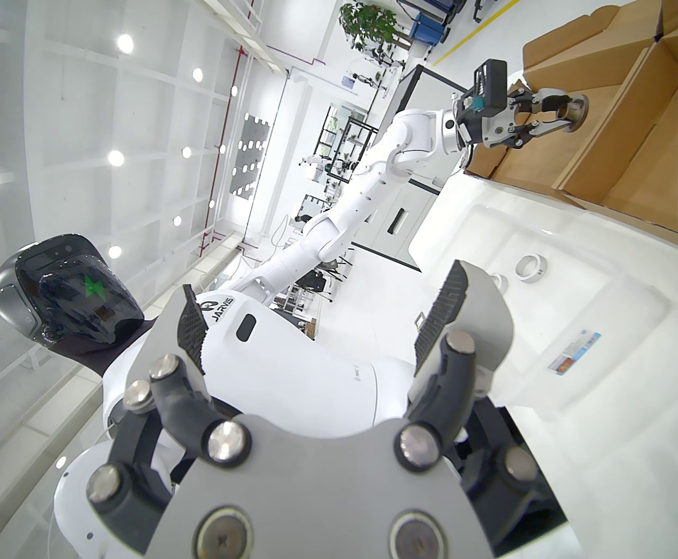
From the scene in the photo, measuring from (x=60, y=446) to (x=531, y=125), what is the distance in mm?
5770

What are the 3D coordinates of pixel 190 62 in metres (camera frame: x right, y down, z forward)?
(-2.267, -3.582, 4.155)

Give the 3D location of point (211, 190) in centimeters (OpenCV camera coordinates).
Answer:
(-279.7, -200.4, 628.6)

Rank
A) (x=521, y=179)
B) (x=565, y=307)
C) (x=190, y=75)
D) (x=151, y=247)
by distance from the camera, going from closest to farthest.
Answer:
(x=565, y=307)
(x=521, y=179)
(x=190, y=75)
(x=151, y=247)

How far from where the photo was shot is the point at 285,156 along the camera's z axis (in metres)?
6.15

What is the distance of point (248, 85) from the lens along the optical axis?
5765 millimetres

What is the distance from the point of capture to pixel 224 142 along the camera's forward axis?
5951 millimetres

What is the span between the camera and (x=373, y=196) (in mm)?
537

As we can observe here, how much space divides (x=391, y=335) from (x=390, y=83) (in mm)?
5506

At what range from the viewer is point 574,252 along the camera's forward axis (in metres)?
0.34

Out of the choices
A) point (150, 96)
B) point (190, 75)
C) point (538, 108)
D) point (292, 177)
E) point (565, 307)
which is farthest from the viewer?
point (292, 177)

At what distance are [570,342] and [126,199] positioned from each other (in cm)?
530.4

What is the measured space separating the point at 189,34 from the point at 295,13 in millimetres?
2572

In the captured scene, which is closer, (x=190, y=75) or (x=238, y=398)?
(x=238, y=398)

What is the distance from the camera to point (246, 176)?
248.83 inches

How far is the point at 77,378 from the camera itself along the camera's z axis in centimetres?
396.2

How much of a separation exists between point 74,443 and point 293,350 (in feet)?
17.23

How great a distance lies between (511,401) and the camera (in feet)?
0.89

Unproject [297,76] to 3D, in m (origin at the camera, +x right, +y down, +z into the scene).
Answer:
(-0.600, -4.464, 5.650)

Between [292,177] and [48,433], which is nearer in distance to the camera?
[48,433]

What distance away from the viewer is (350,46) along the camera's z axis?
519.1 centimetres

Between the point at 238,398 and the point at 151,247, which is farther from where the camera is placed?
the point at 151,247

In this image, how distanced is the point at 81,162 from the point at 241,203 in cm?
354.3
